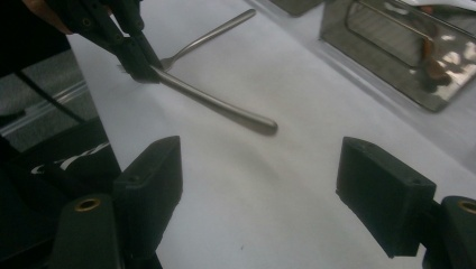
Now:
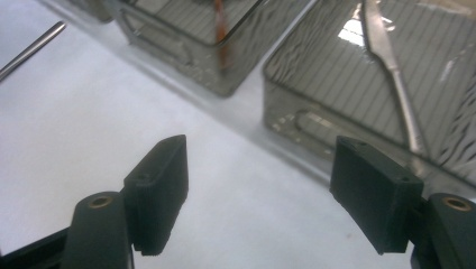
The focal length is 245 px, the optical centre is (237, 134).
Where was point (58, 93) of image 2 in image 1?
[245, 69]
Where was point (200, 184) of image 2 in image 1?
hidden
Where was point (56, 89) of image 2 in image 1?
[244, 64]
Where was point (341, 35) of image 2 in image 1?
out of view
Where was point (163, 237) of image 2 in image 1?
on the gripper
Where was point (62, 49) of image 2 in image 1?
[250, 32]
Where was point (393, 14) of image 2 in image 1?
out of view
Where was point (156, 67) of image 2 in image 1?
[348, 66]
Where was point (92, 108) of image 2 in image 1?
[279, 89]
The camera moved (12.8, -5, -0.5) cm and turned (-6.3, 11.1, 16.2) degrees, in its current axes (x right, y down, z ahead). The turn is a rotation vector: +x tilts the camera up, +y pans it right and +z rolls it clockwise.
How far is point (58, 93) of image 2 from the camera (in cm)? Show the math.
Same point in image 1: (245, 69)
Lens distortion: small
With the camera's turn undone = (245, 69) rotated by (6.3, -11.1, -16.2) degrees = (174, 45)
Shift in x = 174 − 58 = 116 px
Pixels from centre = 174 − 237 = -63 px
Depth = (focal length × move right − pixels from centre × move ahead) ÷ shift = (245 × 12.8 − (-63) × (-0.5)) ÷ 116 = (3136 − 31.5) ÷ 116 = 3104.5 ÷ 116 = 26.8 cm
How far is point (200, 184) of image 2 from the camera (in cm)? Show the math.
Same point in image 1: hidden, so can't triangulate
Depth ≈ 21.8 cm
